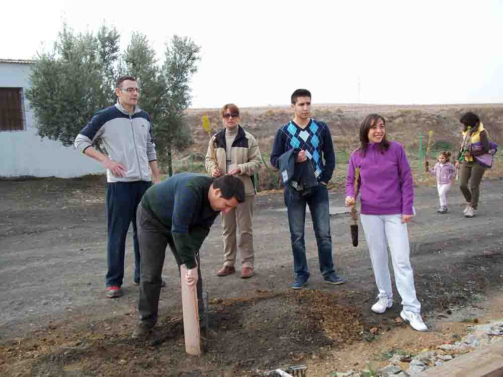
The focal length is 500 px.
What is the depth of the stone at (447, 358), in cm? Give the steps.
Edges: (439, 357), (454, 357)
Actual size: about 12.5 cm
Size in the image = 454 - 439 = 15 px
Distance = focal length * actual size / size in the image = 500 * 12.5 / 15 = 416.7 cm
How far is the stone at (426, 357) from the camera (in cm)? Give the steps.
Edges: (416, 357), (435, 356)
Actual size: about 15.3 cm
Size in the image = sqrt((435 - 416)^2 + (357 - 356)^2) = 19 px
Distance = focal length * actual size / size in the image = 500 * 15.3 / 19 = 402.6 cm
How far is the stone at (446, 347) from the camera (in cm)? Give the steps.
Edges: (438, 347), (455, 347)
Actual size: about 14.6 cm
Size in the image = 455 - 438 = 17 px
Distance = focal length * actual size / size in the image = 500 * 14.6 / 17 = 429.4 cm
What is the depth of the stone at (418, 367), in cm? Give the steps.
Edges: (408, 368), (427, 368)
Actual size: about 14.3 cm
Size in the image = 427 - 408 = 19 px
Distance = focal length * actual size / size in the image = 500 * 14.3 / 19 = 376.3 cm
